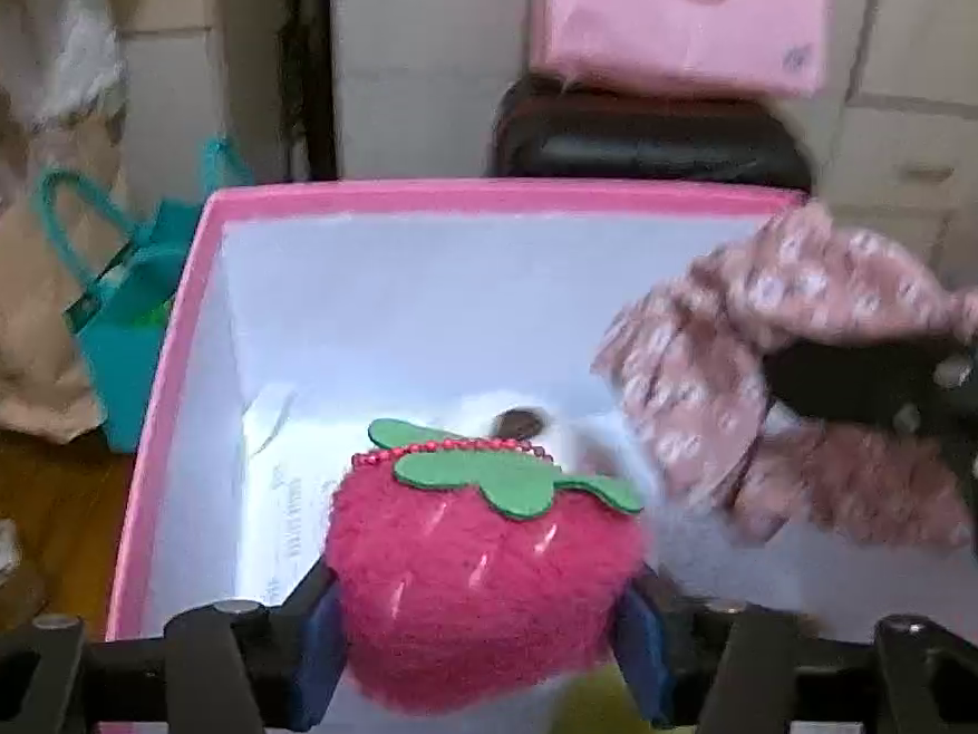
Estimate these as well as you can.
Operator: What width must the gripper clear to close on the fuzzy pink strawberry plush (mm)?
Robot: 50 mm
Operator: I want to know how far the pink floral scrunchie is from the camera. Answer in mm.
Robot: 172 mm
